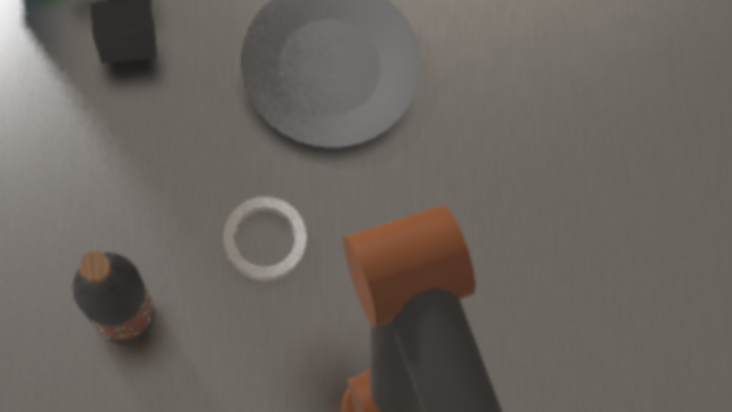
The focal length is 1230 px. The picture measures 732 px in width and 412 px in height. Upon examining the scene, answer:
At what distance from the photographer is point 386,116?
1572 millimetres

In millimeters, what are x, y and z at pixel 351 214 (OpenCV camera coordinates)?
(-19, 11, 1555)

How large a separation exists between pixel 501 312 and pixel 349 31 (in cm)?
41.2

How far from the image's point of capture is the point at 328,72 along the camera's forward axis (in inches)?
62.78

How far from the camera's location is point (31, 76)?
1562 mm

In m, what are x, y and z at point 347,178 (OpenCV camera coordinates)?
(-0.024, -0.036, 1.566)

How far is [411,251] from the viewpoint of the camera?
3.339 feet

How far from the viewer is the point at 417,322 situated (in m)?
1.020

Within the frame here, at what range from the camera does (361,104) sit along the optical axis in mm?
1587

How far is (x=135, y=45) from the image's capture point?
60.25 inches

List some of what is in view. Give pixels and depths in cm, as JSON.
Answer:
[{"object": "box", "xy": [124, 29], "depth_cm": 148.9}]

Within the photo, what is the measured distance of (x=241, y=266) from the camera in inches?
59.10
